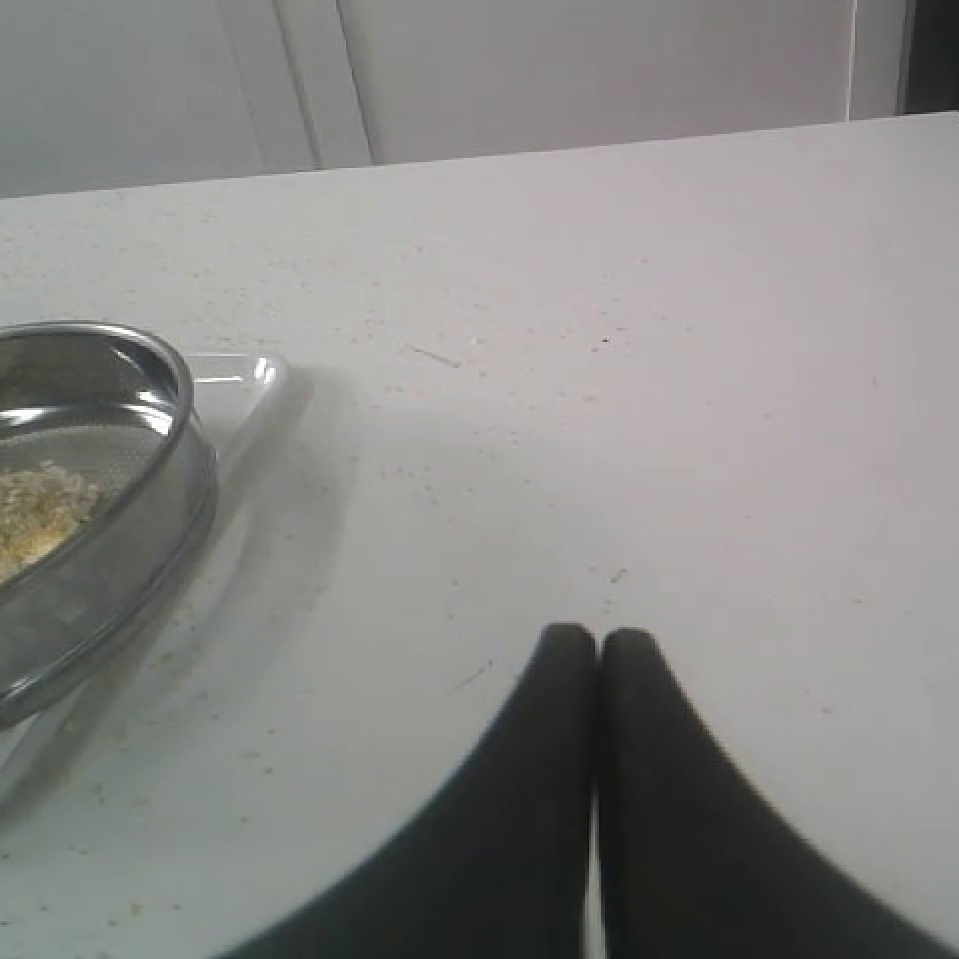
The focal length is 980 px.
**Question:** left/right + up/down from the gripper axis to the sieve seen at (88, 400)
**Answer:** left 227 mm, then down 69 mm

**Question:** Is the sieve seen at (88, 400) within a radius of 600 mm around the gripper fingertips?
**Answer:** yes

